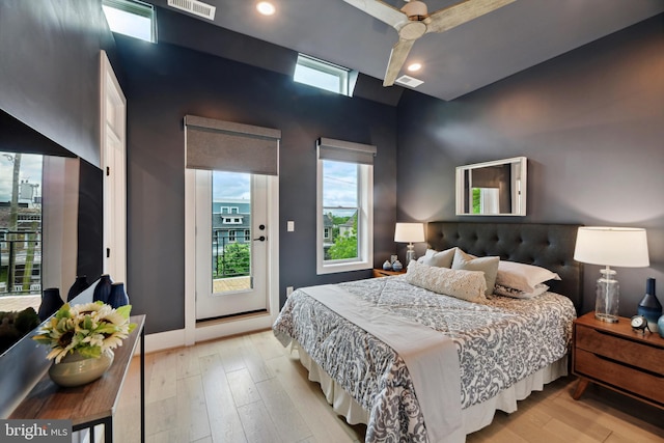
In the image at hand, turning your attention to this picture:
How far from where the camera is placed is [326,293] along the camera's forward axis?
7.86 feet

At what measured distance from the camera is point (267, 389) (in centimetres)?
215

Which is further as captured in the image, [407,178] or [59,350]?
[407,178]

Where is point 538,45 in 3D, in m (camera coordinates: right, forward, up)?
(1.74, 2.40, 1.49)

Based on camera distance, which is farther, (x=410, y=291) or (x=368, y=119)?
(x=368, y=119)

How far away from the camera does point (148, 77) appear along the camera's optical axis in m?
2.73

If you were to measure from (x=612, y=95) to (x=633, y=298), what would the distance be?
5.20 ft

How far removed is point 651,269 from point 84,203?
3634mm

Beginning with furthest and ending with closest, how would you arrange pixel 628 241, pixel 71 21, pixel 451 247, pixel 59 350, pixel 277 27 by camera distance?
pixel 451 247 → pixel 277 27 → pixel 628 241 → pixel 71 21 → pixel 59 350

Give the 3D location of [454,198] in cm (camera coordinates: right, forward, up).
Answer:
(147, 341, 27)

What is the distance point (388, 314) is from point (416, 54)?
2.25 metres

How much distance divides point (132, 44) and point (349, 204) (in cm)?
284

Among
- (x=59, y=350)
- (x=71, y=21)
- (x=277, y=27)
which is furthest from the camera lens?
(x=277, y=27)

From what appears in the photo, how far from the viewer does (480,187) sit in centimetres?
311

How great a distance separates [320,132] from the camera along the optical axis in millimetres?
3609

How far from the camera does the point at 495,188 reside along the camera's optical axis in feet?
9.78

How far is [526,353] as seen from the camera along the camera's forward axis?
188cm

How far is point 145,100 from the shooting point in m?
2.72

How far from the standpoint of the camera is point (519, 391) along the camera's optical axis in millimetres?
1952

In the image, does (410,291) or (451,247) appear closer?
(410,291)

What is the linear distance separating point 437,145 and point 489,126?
67 centimetres

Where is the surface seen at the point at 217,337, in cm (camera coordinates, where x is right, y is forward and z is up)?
(-122, 304, -124)

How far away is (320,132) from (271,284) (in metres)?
1.97
